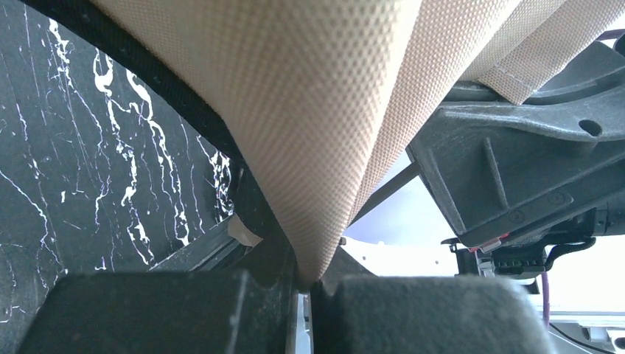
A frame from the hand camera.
What's the camera's distance to the tan canvas at (309, 110)? A rough figure will do.
0.05 m
What's the distance between pixel (519, 169) and the tan canvas at (309, 110)? A rough figure will do.
0.12 m
please estimate depth for pixel (199, 262)
A rough figure will do.
0.39 m
From the camera's point of view, is pixel (519, 169) or pixel (416, 37) farther away?
pixel (519, 169)
Tell which is farther away: pixel (323, 248) or pixel (505, 164).
pixel (505, 164)
Check if pixel (503, 199) is closer to camera than pixel (483, 130). Answer yes or no.
no
